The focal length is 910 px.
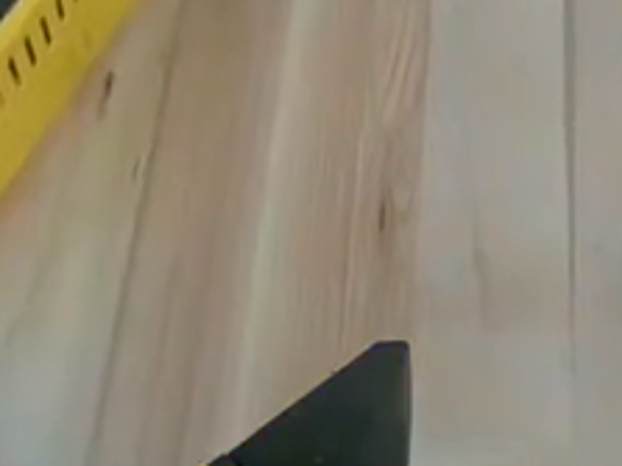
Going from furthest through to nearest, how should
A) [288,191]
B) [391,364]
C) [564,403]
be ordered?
[288,191]
[564,403]
[391,364]

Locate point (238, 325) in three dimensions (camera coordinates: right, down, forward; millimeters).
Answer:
(-18, 24, 249)

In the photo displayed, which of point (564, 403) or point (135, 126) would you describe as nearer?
point (564, 403)

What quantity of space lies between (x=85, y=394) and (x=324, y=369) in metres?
0.060

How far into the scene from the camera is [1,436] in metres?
0.240

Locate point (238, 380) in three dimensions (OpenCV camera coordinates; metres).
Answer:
(-0.018, 0.038, 0.242)

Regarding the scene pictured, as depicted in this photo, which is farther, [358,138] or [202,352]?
[358,138]

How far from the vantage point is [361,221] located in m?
0.260

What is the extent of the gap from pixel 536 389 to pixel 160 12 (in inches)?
6.44

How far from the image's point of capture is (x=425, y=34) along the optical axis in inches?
11.28

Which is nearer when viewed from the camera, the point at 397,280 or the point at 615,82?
the point at 397,280

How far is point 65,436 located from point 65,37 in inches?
4.10

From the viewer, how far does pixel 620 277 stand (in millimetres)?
248

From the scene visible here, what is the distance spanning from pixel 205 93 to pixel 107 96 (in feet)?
0.092

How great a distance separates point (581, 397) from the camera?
234mm

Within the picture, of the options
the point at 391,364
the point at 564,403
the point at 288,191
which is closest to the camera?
the point at 391,364

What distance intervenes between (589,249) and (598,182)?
22 millimetres

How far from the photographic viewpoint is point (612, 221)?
256 mm

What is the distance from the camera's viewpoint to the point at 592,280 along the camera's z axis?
0.248 meters

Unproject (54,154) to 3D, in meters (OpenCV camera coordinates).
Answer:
(-0.071, -0.022, 0.273)

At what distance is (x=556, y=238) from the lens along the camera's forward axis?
10.02 inches

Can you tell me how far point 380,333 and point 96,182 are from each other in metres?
0.091

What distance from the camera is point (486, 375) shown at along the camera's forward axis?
0.239 meters
